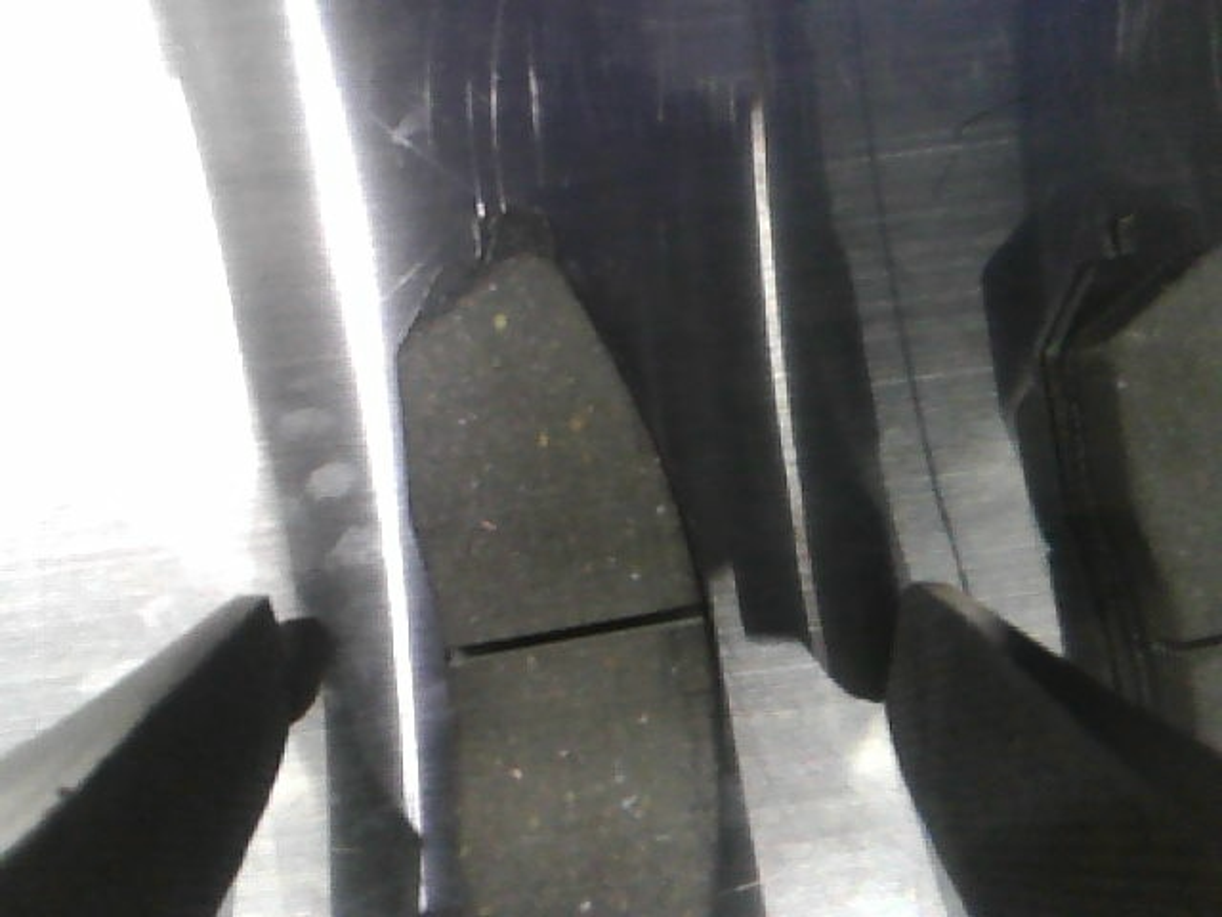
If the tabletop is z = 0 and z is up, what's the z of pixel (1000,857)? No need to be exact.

It's 0.03 m up.

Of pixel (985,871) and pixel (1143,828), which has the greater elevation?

It's pixel (1143,828).

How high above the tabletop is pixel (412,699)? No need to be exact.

Its height is 0.00 m.

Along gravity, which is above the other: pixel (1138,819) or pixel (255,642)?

Pixel (1138,819) is higher.

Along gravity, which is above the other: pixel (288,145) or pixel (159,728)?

It's pixel (159,728).

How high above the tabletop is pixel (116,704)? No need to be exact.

It's 0.03 m up.

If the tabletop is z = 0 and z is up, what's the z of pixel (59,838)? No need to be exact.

Its height is 0.05 m.

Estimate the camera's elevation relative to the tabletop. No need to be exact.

It's 0.12 m up.

